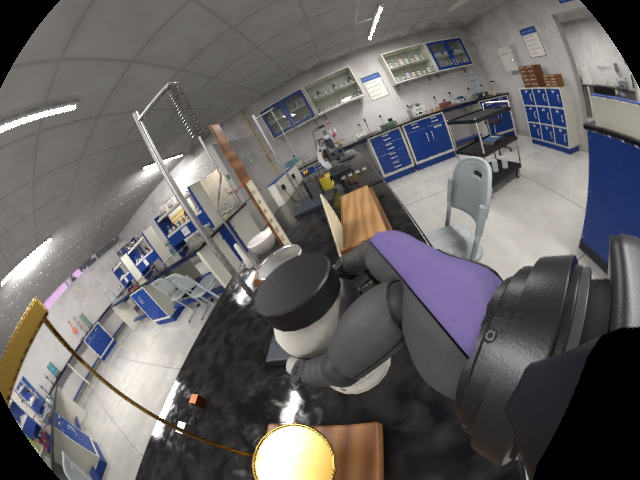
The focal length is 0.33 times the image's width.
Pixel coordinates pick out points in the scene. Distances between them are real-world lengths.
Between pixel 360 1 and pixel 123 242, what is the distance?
9.129m

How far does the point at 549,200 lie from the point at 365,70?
3560 millimetres

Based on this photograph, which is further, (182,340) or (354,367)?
(182,340)

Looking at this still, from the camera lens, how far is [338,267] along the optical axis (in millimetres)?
160

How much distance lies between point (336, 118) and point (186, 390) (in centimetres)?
417.1

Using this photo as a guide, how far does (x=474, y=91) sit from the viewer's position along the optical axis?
110.06 inches

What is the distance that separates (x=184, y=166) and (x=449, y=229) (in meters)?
5.320

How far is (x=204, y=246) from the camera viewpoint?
2.152 meters

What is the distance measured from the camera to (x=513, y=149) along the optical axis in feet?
7.486

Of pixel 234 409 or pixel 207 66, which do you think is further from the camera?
pixel 207 66

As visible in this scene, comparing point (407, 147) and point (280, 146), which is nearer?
point (407, 147)

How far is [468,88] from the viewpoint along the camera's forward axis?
109.23 inches

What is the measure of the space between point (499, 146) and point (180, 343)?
15.068 ft

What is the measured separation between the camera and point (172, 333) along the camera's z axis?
2664mm

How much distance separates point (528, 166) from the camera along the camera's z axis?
175.1cm

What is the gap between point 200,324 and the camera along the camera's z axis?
251.1 centimetres

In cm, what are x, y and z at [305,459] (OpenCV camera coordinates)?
(-1.5, 22.1, 13.3)

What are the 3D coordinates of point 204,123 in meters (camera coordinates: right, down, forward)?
(-2.019, -2.036, 2.963)

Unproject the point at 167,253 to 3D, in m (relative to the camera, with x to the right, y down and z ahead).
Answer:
(-2.706, 0.240, 3.113)

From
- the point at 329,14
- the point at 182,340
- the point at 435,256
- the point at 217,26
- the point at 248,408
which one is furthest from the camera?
the point at 182,340

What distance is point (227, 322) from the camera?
572 millimetres

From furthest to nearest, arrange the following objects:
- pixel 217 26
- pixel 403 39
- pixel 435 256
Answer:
pixel 403 39, pixel 217 26, pixel 435 256

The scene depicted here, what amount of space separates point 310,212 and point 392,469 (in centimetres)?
102.5
